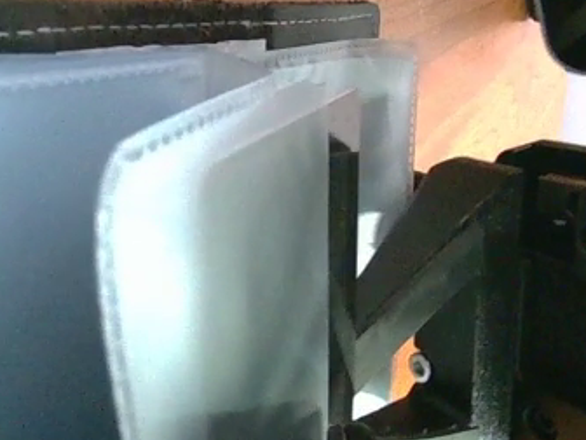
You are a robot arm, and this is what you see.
Tell me the distance from the camera to point (204,95). Roughly is fine. Say it as you would aloud. nine centimetres
closest to cam between point (463,222) and point (248,327)? point (248,327)
Compare point (494,25) with point (555,35): which one is closer to the camera? point (555,35)
If I'm looking through this camera, how far away is point (574,306)? Roughly is fine. Say it as you would aloud. fourteen centimetres
